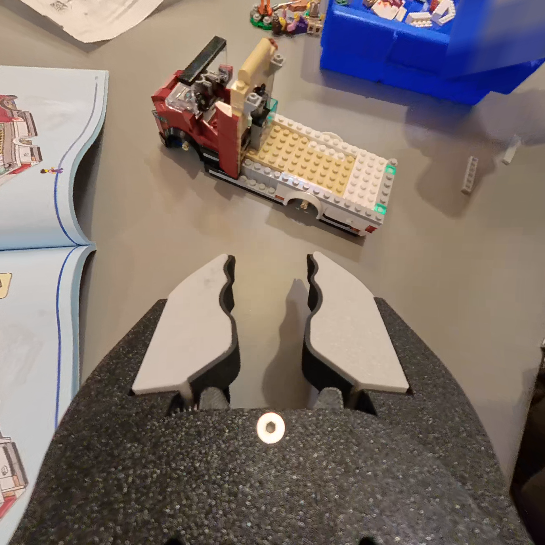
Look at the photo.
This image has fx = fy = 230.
What depth would a depth sensor at the camera report for the spot at pixel x=333, y=358, in millimeters?
69 millimeters
What depth would a depth sensor at the camera report for the spot at pixel x=325, y=83, in millimeters?
243 millimeters
What depth would a depth sensor at the camera report for the spot at pixel x=468, y=293, in millimeters?
184 millimeters
What depth would a depth sensor at the camera report for the spot at pixel x=458, y=321, in millimeters?
175 millimeters
What depth would a depth sensor at the camera report for the spot at pixel x=108, y=318, in millimeters?
143 millimeters
